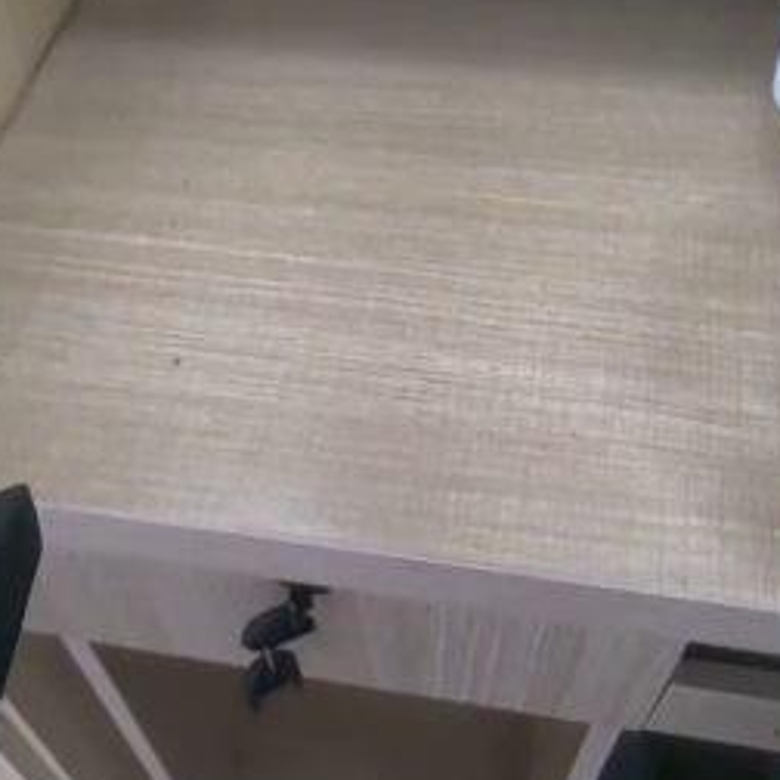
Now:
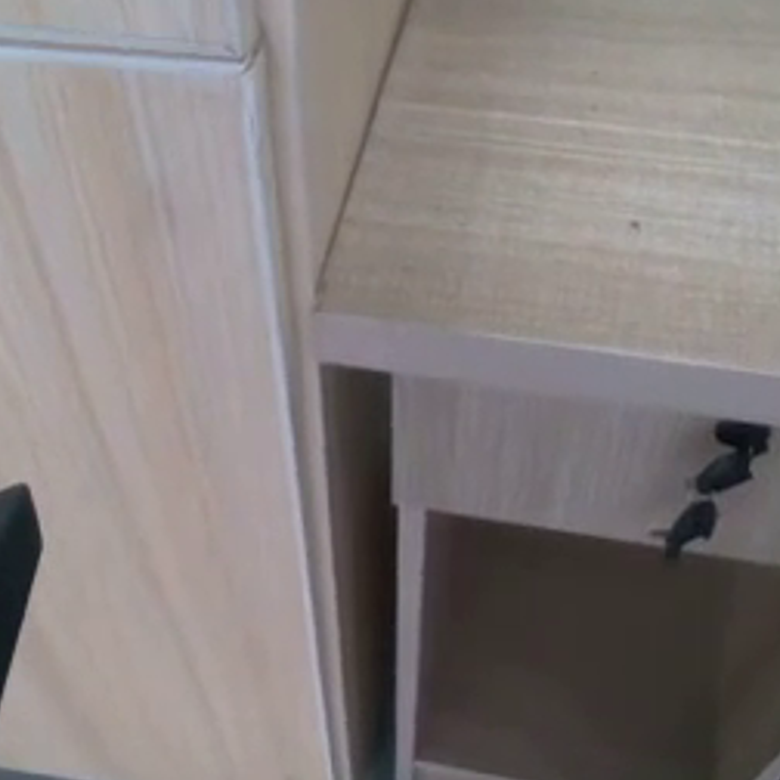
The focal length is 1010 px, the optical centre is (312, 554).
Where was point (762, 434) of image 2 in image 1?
[306, 589]
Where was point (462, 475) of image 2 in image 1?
[74, 609]
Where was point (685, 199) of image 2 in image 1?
[236, 329]
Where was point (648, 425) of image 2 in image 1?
[208, 568]
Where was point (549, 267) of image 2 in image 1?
[70, 411]
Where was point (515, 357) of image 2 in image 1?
hidden
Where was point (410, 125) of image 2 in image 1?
out of view
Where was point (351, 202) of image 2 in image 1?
out of view
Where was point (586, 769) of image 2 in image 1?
out of view
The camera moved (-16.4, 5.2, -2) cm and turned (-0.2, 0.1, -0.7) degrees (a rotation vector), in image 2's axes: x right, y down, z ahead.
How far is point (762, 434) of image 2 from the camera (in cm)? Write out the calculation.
Same point in image 1: (306, 589)
Lens distortion: small
With the camera's turn undone = (306, 589) rotated by (0.2, -0.1, 0.7) degrees = (304, 585)
Disparity in x = 304 - 762 = -458 px
Pixels from centre = 304 - 312 = -8 px
Depth = (focal length × move right - pixels from centre × move ahead) / disparity = (1010 × (-16.4) - (-8) × (-2)) / (-458) = (-16564 - 16) / (-458) = -16580 / (-458) = 36.2 cm
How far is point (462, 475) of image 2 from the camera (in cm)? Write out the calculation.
Same point in image 1: (74, 609)
Lens distortion: small
With the camera's turn undone = (74, 609) rotated by (0.2, -0.1, 0.7) degrees = (72, 603)
Disparity in x = 72 - 462 = -390 px
Pixels from centre = 72 - 312 = -240 px
Depth = (focal length × move right - pixels from centre × move ahead) / disparity = (1010 × (-16.4) - (-240) × (-2)) / (-390) = (-16564 - 480) / (-390) = -17044 / (-390) = 43.7 cm
